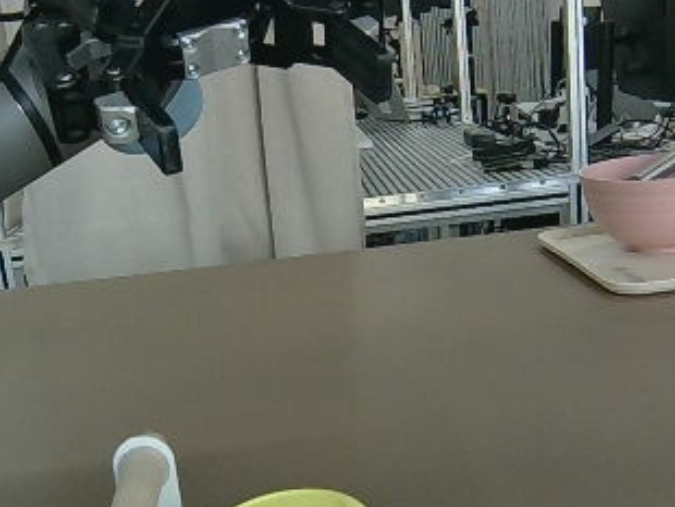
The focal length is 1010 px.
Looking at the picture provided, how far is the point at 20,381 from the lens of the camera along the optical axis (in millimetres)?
984

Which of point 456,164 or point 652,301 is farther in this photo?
point 456,164

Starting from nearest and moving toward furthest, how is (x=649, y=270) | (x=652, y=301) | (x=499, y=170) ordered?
1. (x=652, y=301)
2. (x=649, y=270)
3. (x=499, y=170)

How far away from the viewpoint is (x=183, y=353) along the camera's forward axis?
1.018 m

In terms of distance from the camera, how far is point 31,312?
1.264m

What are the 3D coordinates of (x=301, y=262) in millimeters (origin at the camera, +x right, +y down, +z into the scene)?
(-49, 12, 1379)

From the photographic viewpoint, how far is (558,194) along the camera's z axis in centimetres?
203.4

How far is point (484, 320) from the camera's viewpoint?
102.3 centimetres

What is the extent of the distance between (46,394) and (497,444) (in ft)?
1.459

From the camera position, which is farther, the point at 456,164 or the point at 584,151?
the point at 456,164

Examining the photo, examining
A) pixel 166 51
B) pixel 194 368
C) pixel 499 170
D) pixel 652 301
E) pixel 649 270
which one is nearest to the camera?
pixel 166 51

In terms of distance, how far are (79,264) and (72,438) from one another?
4.048 ft

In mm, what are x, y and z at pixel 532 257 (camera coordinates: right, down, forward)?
(243, 6, 1272)

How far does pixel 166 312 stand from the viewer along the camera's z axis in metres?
1.194

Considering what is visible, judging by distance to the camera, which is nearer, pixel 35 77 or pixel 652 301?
pixel 35 77

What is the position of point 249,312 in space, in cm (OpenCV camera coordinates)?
(-10.2, 6.8, 115.4)

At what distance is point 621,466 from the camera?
0.671 meters

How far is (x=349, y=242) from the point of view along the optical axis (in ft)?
6.423

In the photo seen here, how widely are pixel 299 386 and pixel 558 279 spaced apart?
1.306ft

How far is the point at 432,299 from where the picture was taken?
112.6cm

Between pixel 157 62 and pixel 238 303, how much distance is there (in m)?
0.804

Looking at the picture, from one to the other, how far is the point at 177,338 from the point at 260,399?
0.237 meters

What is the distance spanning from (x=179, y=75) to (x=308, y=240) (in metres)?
1.543
